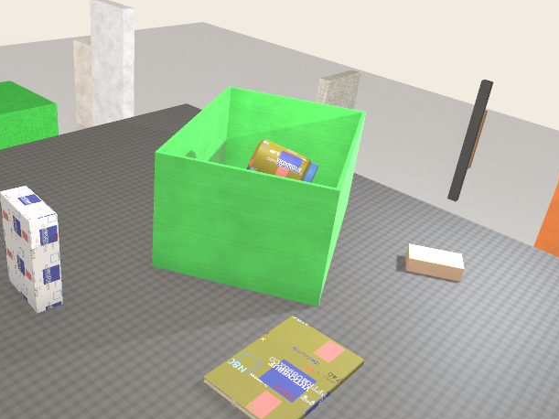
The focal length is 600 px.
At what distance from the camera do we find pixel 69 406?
76.0cm

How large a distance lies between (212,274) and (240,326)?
0.126 meters

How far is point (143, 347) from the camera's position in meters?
0.872

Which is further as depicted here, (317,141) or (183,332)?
(317,141)

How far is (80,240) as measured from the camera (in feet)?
3.600

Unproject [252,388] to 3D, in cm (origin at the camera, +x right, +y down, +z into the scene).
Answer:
(-3.7, 24.4, 81.5)

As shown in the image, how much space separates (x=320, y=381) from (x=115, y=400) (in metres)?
0.281

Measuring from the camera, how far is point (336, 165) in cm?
131.6

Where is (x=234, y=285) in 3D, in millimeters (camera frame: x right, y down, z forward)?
(-77, 132, 1032)

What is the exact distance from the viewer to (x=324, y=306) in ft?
3.325

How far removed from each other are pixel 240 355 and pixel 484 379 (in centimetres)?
36.9

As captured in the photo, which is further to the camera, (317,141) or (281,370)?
(317,141)

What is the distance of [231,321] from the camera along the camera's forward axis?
3.113ft

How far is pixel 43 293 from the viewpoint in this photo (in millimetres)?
898

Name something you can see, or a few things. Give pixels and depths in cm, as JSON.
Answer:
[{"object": "box", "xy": [32, 247], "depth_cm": 85.1}, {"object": "jar", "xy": [281, 162], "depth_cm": 105.8}]

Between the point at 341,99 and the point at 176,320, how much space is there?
2.029 meters

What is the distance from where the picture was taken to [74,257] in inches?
41.22

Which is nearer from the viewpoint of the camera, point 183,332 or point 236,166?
point 183,332
